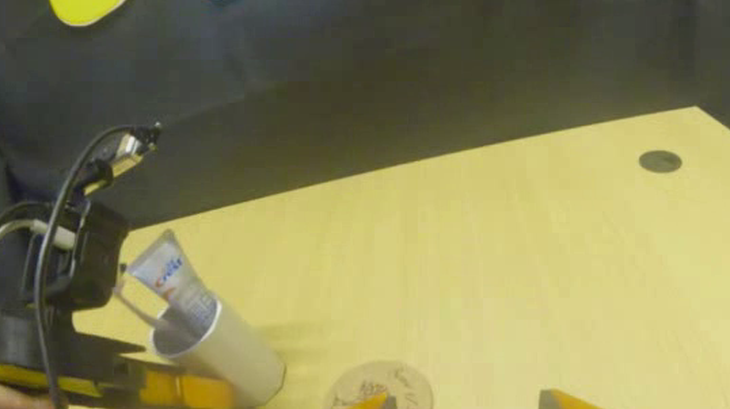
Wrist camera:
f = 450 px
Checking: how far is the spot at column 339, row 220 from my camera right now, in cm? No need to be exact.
about 55 cm
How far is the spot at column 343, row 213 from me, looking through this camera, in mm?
about 561 mm
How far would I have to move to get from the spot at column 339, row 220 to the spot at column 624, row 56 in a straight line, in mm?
about 459 mm
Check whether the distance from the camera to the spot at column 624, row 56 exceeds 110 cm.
no
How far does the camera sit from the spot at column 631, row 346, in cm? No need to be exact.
about 25 cm
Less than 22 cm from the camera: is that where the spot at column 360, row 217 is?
no
